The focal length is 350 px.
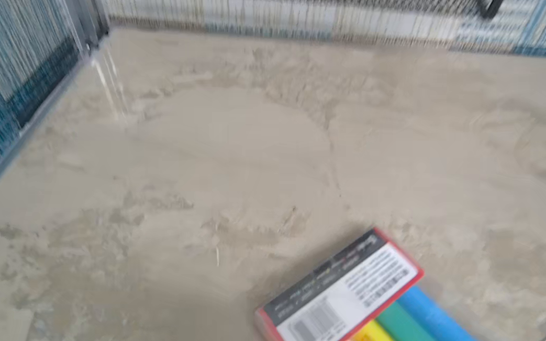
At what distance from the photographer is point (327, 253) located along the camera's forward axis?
0.230m

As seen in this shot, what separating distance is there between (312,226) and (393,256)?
0.182 ft

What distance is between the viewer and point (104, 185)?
26.1 centimetres

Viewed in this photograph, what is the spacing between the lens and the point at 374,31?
0.433m

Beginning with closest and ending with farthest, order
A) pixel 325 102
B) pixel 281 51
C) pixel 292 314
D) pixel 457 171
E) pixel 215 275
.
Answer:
1. pixel 292 314
2. pixel 215 275
3. pixel 457 171
4. pixel 325 102
5. pixel 281 51

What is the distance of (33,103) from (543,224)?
48.0cm

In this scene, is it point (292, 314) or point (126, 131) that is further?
point (126, 131)

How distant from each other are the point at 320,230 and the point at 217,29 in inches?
11.08

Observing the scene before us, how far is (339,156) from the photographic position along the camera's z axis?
0.290m

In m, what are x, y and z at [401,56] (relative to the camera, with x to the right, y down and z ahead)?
(0.133, -0.110, 0.391)

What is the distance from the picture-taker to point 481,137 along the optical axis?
0.310m

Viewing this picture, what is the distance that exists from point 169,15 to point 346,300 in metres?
0.383

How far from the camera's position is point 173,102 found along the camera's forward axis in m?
0.329

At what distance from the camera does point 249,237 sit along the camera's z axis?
236mm

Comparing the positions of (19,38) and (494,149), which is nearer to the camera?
(494,149)

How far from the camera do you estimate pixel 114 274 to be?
8.39 inches

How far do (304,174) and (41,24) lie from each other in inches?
13.43

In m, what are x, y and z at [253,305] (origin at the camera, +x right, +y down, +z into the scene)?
(-0.013, 0.076, 0.205)

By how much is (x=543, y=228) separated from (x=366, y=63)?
20.7 cm

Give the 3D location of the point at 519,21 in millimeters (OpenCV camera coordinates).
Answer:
(263, -148, 415)

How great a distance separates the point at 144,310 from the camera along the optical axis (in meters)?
0.200

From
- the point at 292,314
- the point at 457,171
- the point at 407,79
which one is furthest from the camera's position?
the point at 407,79

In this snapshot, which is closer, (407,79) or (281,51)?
(407,79)
